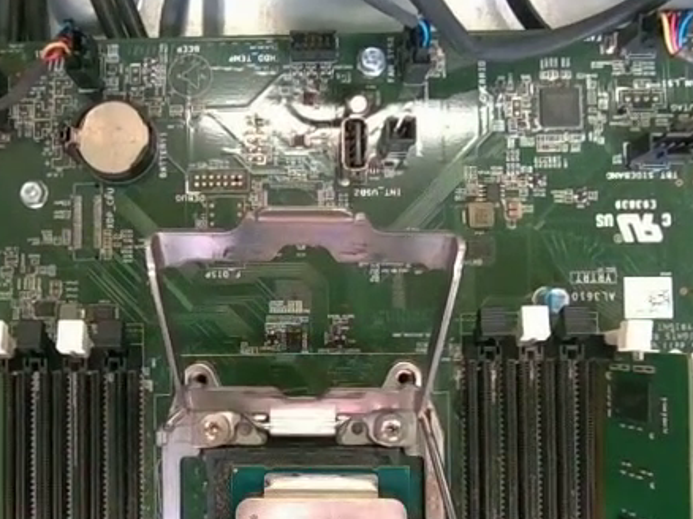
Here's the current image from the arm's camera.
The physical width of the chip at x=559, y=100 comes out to 1cm.
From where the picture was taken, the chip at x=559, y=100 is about 17cm away.
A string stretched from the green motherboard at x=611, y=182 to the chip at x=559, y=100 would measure 3cm.
